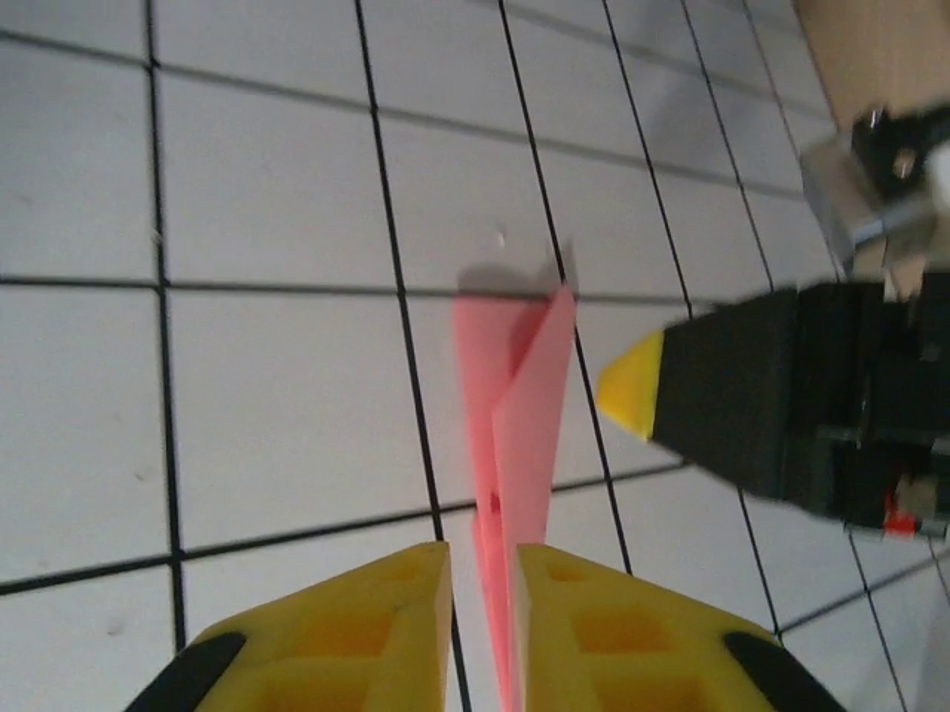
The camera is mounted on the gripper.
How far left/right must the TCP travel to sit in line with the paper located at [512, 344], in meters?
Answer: 0.018 meters to the right
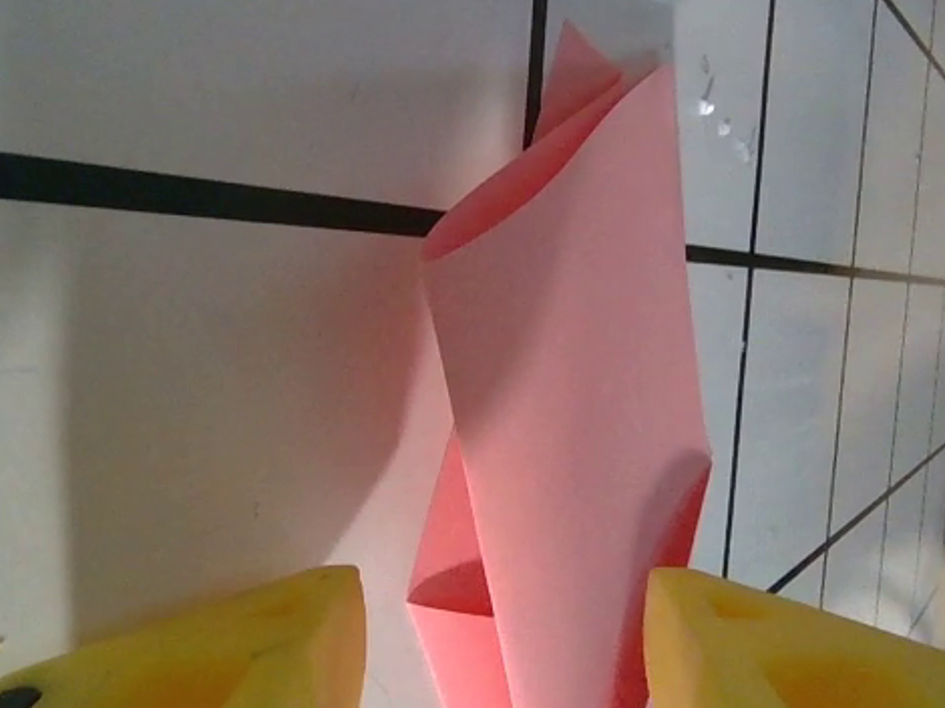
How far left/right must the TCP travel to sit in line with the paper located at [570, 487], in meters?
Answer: 0.012 meters to the right
